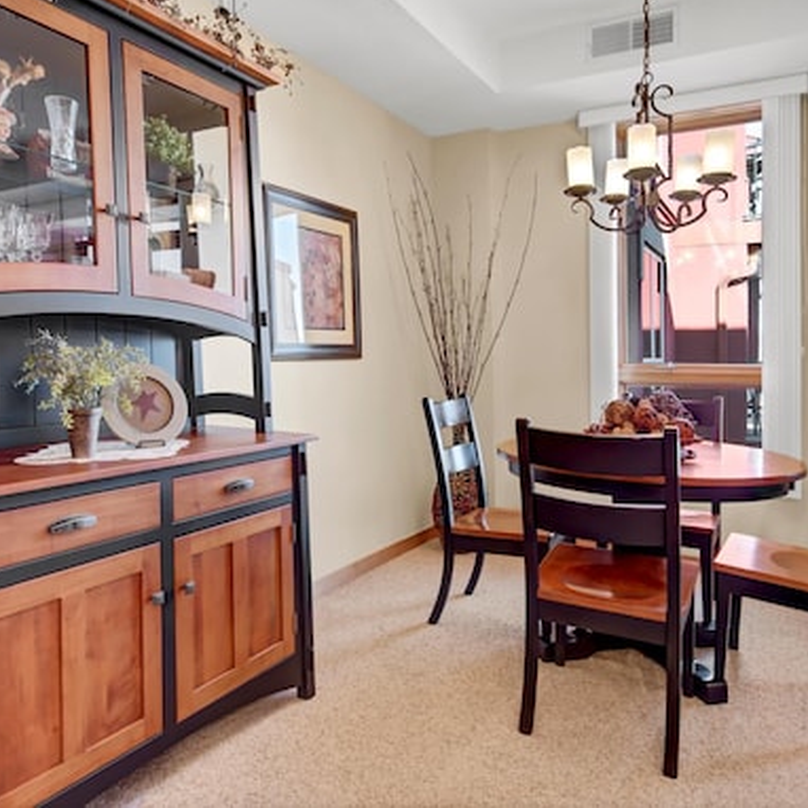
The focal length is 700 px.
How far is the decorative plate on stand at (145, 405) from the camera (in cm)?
210.5
